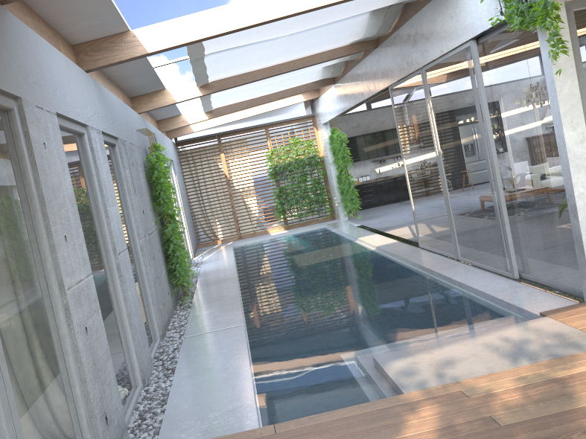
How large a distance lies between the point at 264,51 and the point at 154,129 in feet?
13.3

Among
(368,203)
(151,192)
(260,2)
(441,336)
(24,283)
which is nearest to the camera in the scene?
(24,283)

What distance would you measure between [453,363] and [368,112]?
54.2ft

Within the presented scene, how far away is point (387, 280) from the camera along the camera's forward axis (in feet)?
30.4

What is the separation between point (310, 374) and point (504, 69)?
12.2 feet

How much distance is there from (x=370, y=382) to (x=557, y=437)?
1.89 meters

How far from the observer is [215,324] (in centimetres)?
825

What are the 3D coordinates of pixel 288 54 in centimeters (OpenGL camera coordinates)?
(-7, 249, -994)

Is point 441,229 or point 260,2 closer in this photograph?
point 260,2

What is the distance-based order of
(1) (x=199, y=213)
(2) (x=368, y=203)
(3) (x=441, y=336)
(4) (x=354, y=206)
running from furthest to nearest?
(2) (x=368, y=203)
(1) (x=199, y=213)
(4) (x=354, y=206)
(3) (x=441, y=336)

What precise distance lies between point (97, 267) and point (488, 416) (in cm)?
324

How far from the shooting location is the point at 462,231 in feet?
29.2

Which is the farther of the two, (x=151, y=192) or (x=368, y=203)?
(x=368, y=203)

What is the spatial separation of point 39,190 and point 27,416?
142 centimetres

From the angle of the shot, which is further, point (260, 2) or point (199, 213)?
point (199, 213)

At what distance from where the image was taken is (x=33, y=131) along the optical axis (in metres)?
4.10

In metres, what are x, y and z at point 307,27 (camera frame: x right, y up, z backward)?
(0.17, 2.35, -8.08)

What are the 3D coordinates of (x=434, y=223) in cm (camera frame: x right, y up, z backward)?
(215, -6, -1007)

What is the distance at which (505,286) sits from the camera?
289 inches

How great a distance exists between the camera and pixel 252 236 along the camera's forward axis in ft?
62.9

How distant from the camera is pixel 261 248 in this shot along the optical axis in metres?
16.3

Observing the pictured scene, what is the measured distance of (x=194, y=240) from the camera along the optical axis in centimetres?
1812

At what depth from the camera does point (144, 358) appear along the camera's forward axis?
6.36 m
